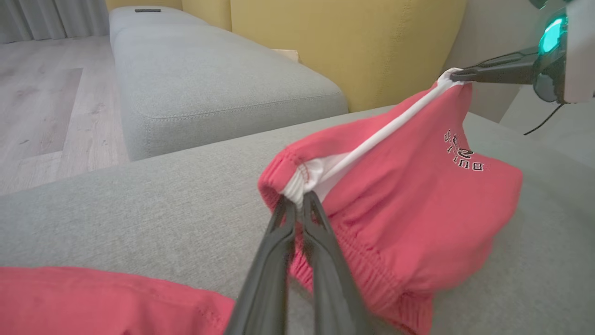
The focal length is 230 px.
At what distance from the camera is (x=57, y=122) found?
0.987 meters

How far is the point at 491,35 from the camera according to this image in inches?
24.50

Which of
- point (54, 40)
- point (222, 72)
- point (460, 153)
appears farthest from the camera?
point (54, 40)

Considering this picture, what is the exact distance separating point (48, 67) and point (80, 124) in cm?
118.4

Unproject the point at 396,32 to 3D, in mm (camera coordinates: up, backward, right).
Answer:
(365, -558, 247)

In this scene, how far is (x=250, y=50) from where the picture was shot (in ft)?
2.618

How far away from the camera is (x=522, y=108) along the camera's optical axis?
0.791 meters

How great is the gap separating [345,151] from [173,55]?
2.353 ft

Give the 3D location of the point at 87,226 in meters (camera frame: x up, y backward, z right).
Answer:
(-0.040, -0.179, -0.172)

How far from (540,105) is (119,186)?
3.874ft

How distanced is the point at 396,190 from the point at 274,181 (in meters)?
0.086

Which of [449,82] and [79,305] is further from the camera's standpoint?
[449,82]

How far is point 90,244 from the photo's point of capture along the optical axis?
166mm

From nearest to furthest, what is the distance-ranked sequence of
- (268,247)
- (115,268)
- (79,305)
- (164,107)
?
(268,247) → (79,305) → (115,268) → (164,107)

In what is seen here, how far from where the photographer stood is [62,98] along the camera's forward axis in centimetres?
117.5

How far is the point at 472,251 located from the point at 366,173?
82mm

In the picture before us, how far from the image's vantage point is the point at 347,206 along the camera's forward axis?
0.402 ft

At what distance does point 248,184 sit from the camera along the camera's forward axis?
0.230 meters

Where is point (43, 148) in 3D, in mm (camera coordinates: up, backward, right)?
(114, -836, -992)

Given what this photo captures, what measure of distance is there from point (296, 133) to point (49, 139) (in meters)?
1.154

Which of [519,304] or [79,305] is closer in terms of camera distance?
[79,305]

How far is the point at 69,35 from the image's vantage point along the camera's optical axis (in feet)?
7.720

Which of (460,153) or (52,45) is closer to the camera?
(460,153)
